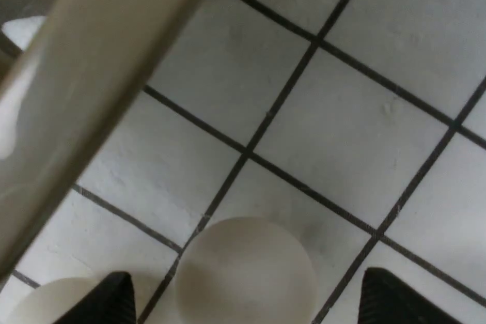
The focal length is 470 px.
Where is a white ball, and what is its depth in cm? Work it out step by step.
Position in the image: (246, 287)
Edges: (174, 289), (316, 289)
Span in pixels = 316 − 174 = 142 px
Physical span ≈ 4.6 cm
Distance = focal length × physical span ÷ span in pixels = 470 × 4.6 ÷ 142 = 15.2 cm
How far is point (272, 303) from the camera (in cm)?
15.1
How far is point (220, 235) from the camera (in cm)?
15.0
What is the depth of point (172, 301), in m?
0.155
